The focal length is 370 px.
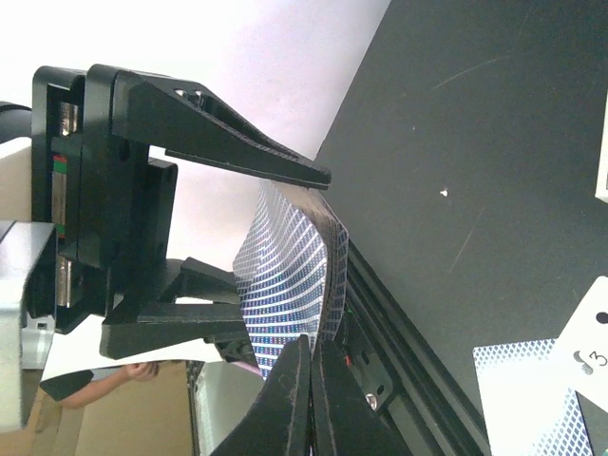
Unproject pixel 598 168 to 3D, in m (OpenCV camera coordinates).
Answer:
(0.187, -0.038, 0.231)

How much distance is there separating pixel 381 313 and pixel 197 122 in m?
0.30

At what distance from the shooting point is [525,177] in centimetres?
27.2

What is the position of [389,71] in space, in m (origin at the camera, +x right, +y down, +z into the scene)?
(0.108, -0.189, 0.445)

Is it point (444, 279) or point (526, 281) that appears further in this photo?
point (444, 279)

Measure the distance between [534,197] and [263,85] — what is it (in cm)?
40.9

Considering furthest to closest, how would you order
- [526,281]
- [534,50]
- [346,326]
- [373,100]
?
[373,100] → [346,326] → [534,50] → [526,281]

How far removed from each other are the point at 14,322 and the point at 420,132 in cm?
37.2

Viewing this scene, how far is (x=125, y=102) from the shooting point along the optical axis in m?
0.12

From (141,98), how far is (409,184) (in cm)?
30.7

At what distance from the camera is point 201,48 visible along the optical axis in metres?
0.50

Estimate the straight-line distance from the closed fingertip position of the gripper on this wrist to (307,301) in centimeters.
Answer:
1.7

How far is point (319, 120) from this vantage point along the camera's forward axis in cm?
60.7

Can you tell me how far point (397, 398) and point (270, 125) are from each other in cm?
42.9

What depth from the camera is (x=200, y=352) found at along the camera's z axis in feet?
1.11

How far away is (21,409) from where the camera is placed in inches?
3.47

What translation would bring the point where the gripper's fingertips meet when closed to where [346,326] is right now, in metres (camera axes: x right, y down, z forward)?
(0.047, 0.071, 0.304)

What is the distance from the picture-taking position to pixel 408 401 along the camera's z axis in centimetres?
32.7

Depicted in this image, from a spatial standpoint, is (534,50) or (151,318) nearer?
(151,318)

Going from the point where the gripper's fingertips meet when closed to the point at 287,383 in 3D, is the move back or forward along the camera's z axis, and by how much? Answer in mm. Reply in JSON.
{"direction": "back", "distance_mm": 27}

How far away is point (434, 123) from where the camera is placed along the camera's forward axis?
0.36m

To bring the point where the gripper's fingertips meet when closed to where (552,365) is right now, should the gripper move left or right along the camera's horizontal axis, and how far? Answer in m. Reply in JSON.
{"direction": "right", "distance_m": 0.156}

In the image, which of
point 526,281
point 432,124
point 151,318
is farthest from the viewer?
point 432,124

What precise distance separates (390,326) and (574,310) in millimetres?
161

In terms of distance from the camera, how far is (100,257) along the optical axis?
133 mm

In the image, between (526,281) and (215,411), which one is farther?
(215,411)

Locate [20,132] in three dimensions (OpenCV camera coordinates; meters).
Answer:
(-0.106, -0.037, 0.140)
